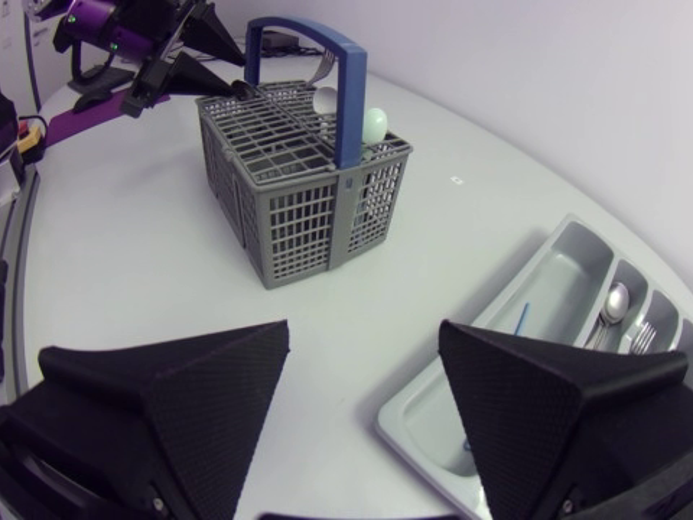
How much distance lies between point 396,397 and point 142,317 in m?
0.235

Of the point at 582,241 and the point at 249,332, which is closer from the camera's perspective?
the point at 249,332

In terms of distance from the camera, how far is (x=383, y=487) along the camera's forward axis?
0.627 feet

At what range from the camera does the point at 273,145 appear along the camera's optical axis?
0.249m

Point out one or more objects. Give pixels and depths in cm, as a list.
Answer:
- basket (302, 179): 22.0 cm
- organizer (428, 416): 22.9 cm

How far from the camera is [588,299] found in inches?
11.41

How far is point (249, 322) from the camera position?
0.276 metres

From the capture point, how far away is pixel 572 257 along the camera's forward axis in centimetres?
36.3

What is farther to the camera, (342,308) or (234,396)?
(342,308)

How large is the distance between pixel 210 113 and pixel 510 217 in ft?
1.345

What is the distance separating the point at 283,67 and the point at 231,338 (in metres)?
0.973

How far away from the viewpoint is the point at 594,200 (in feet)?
1.720

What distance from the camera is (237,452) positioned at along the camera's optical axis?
0.075m

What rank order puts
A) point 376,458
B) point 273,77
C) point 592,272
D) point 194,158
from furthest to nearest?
1. point 273,77
2. point 194,158
3. point 592,272
4. point 376,458

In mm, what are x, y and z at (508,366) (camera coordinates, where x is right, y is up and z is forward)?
(37, -25, 66)

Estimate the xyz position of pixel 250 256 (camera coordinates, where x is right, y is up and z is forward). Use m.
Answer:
(-0.094, 0.003, 0.313)

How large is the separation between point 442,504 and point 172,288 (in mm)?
300

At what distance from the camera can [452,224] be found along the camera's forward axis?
1.305ft
